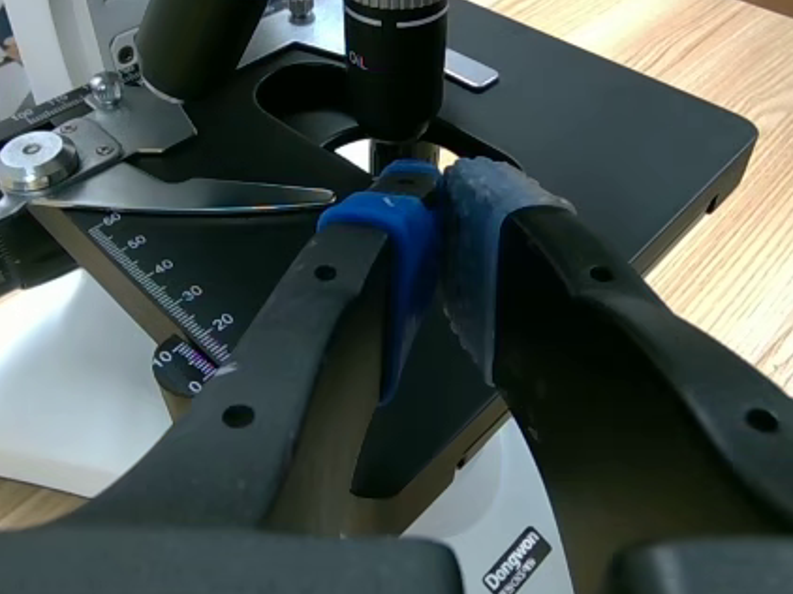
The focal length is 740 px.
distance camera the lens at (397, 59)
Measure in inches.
6.0 in.
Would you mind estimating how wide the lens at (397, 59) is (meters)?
0.020 m.
